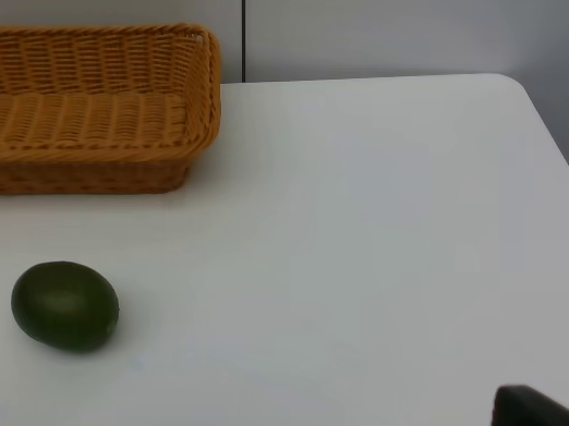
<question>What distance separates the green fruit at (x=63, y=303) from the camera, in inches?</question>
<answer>approx. 16.8 in</answer>
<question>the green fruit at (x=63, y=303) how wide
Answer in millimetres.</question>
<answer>approx. 70 mm</answer>
